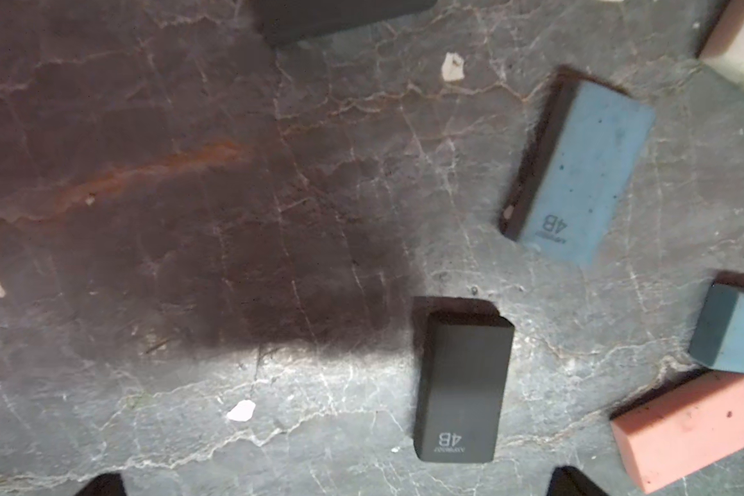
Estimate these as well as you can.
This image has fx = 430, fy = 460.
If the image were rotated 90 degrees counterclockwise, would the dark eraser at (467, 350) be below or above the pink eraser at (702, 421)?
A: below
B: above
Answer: A
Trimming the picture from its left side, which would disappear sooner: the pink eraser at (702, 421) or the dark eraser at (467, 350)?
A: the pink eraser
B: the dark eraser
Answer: B
